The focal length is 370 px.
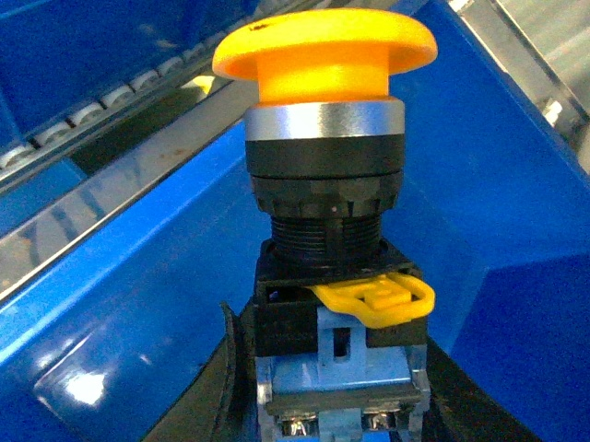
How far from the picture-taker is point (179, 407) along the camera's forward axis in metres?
0.06

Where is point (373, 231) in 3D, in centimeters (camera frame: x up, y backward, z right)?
(-0.1, -7.2, 1.5)

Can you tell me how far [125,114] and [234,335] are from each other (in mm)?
368

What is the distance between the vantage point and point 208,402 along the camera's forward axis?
0.06 m

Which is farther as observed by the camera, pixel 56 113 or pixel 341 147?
pixel 56 113

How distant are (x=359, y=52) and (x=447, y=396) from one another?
2.44 inches

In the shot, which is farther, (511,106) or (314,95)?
(511,106)

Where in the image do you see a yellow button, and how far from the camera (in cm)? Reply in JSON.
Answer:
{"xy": [324, 74], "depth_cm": 6.2}

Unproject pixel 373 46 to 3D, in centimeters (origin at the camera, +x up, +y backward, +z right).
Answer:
(3.0, -6.1, 1.3)

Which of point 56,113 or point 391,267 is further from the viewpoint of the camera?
point 56,113

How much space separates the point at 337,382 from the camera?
69mm

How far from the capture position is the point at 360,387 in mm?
69

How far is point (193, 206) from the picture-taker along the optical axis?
180mm

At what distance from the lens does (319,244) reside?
2.70 inches

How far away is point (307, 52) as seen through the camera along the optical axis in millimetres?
60

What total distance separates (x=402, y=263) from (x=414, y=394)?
0.03 meters

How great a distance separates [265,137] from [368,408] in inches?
2.11

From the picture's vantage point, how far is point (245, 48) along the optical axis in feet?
0.20
